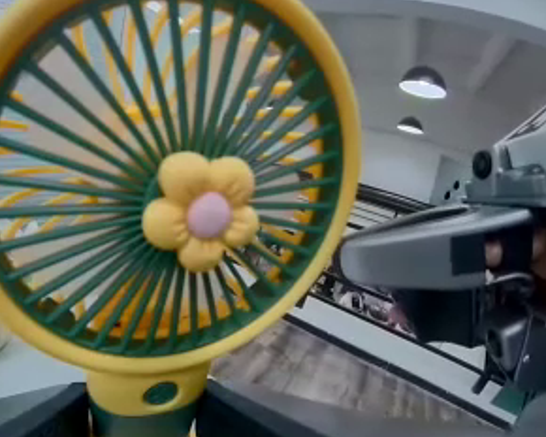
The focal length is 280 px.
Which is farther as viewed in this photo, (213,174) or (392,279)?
(392,279)

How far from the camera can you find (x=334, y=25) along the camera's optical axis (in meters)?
3.055

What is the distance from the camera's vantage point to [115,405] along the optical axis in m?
0.058

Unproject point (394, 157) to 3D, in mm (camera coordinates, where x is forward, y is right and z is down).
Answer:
(3439, 1392, -684)

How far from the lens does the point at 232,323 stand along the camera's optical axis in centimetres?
6.8

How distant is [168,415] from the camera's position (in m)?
0.069

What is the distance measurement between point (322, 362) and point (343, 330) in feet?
1.293

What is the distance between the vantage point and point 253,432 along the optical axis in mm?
63

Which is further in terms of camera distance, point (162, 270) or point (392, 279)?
point (392, 279)

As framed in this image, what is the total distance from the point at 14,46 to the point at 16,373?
352 millimetres

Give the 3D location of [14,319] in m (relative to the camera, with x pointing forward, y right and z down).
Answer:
(0.036, -0.047, 0.019)

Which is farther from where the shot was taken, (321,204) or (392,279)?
(392,279)

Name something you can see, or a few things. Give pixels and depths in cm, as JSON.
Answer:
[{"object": "flower hub", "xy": [208, 215], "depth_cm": 5.6}]

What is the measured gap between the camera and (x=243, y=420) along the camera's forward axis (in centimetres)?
6.6

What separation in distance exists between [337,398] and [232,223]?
1.719 metres

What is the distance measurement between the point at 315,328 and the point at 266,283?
207.0cm

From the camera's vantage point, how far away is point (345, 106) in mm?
67

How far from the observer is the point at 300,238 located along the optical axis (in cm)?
7.3
